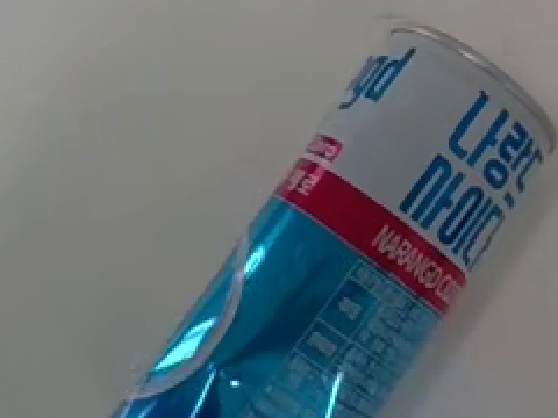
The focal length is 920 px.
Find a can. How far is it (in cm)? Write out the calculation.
Location: (324, 293)
Edge pixels: (241, 249), (411, 371)
Apparent size = √((411 - 241)² + (371 - 249)²) = 209 px
Real size ≈ 4.9 cm
Distance = focal length · real size / apparent size = 920 · 4.9 / 209 = 21.6 cm
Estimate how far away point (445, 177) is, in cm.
20.6
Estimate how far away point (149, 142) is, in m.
0.274
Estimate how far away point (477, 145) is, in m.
0.207
